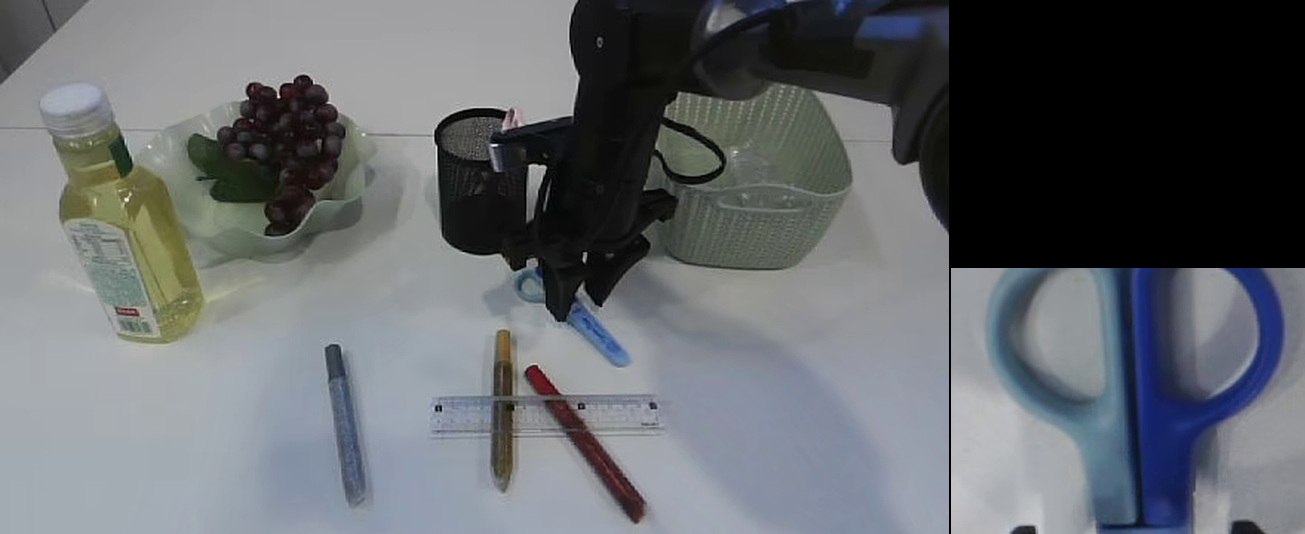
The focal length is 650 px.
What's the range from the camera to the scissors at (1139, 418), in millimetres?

117 millimeters

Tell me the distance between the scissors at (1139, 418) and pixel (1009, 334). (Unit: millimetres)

29 millimeters

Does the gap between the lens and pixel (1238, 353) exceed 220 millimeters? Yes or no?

no

